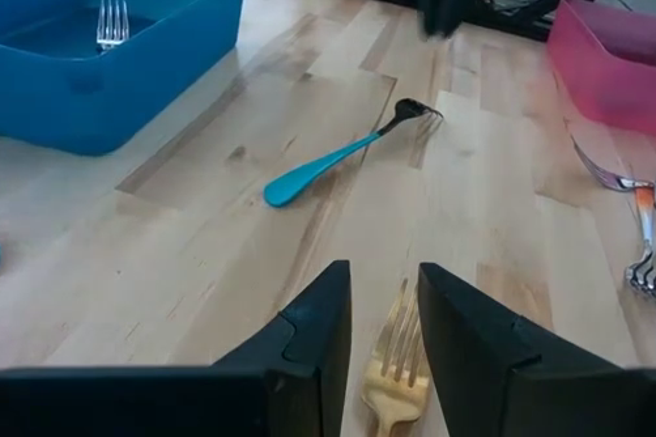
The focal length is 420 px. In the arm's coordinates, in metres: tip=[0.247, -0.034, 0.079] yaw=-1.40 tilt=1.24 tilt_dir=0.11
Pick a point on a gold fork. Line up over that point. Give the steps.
Gold fork: at (392, 357)
Spot straight below the gripper: (327, 432)
Gap right in the picture ≈ 0.028 m
Gap up in the picture ≈ 0.036 m
Picture right, in the arm's axes = (cos(yaw), sin(yaw)) = (cos(-1.40), sin(-1.40)) = (0.170, -0.985)
Picture up, in the arm's axes = (-sin(yaw), cos(yaw)) = (0.985, 0.170)
Move = gap right × picture right + gap up × picture up = 0.028 × (0.170, -0.985) + 0.036 × (0.985, 0.170) = (0.040, -0.021) m
New position = tip + move = (0.247, -0.034) + (0.040, -0.021) = (0.287, -0.055) m
Distance to move = √(0.040² + (-0.021)²) = 0.045 m
Lined up before the move (within 0.02 m)? 0.045 ≥ 0.02, so no
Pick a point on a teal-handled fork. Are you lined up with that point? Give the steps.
Teal-handled fork: at (332, 164)
Spot straight below the gripper: (327, 432)
Gap right in the picture ≈ -0.006 m
Gap up in the picture ≈ 0.172 m
Picture right, in the arm's axes = (cos(yaw), sin(yaw)) = (cos(-1.40), sin(-1.40)) = (0.170, -0.985)
Picture up, in the arm's axes = (-sin(yaw), cos(yaw)) = (0.985, 0.170)
Move = gap right × picture right + gap up × picture up = -0.006 × (0.170, -0.985) + 0.172 × (0.985, 0.170) = (0.168, 0.035) m
New position = tip + move = (0.247, -0.034) + (0.168, 0.035) = (0.415, 0.001) m
Distance to move = √(0.168² + 0.035²) = 0.172 m
Lined up (within 0.02 m)? 0.172 ≥ 0.02, so no
